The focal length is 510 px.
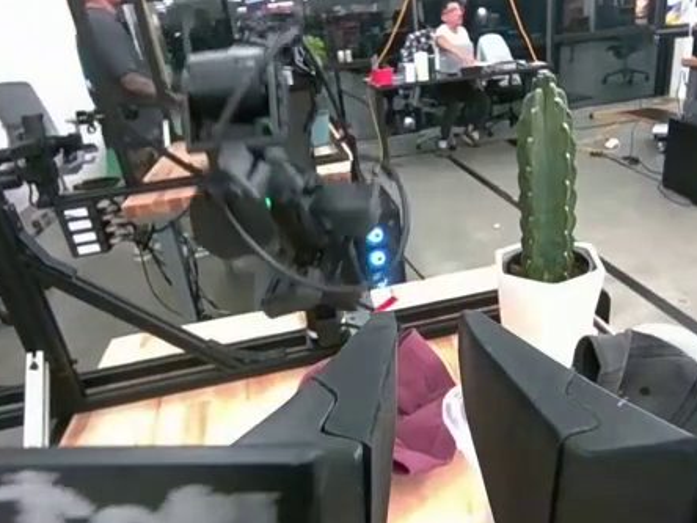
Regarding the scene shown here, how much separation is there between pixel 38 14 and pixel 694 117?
4.422 meters

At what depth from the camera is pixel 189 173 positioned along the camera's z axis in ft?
6.122

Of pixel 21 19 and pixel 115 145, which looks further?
pixel 21 19

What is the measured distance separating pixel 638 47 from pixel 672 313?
13.148 ft

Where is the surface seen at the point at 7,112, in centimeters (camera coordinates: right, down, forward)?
(-231.5, -101.9, 361.0)

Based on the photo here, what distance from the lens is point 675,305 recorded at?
216.9cm

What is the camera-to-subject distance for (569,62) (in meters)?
4.956

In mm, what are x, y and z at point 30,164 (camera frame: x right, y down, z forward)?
(-996, -308, 1669)

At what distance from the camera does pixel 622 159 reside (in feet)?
13.249

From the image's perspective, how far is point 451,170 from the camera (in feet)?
14.561

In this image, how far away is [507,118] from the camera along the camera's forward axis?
16.546 feet

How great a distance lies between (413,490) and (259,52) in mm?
443

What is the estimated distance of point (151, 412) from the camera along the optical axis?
712 millimetres

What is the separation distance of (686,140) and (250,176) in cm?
366.6

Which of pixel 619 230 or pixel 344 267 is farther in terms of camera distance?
pixel 619 230

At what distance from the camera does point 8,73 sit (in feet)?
11.676

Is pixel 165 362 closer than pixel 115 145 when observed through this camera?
Yes
